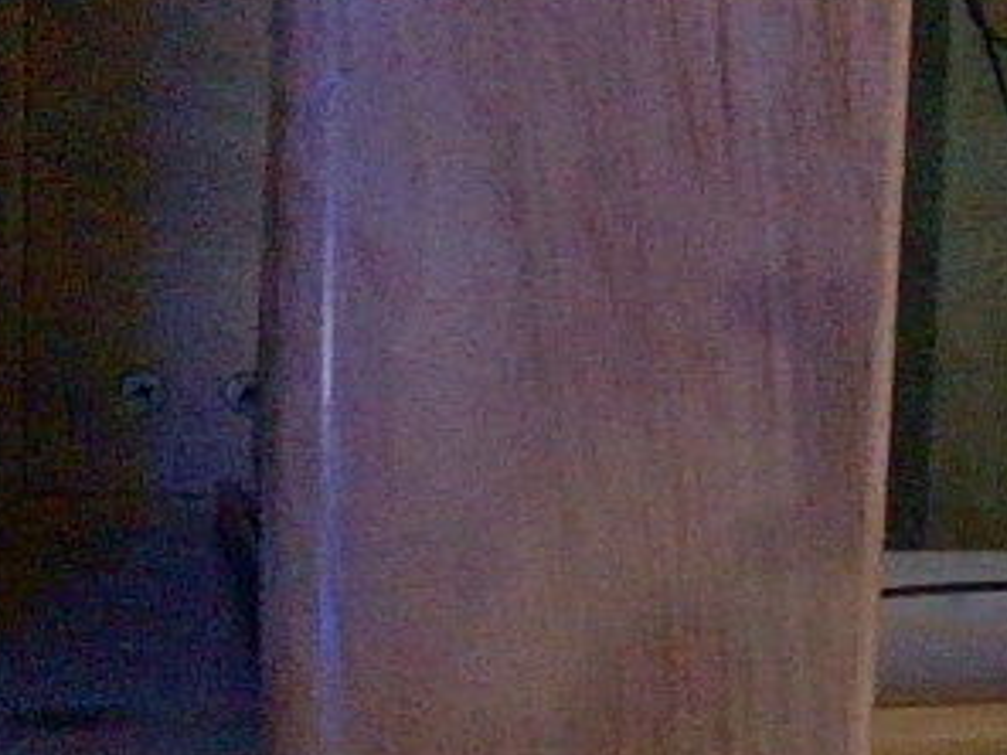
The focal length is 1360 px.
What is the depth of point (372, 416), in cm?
8.8
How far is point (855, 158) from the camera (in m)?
0.093
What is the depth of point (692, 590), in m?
0.094
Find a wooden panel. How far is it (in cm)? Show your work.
Position in the image: (586, 382)
Endpoints: (271, 371), (889, 393)
Span in pixels = √((889 − 271)² + (393 − 371)²) = 618 px
Physical span ≈ 4.2 cm
Depth = focal length × physical span / span in pixels = 1360 × 4.2 / 618 = 9.2 cm
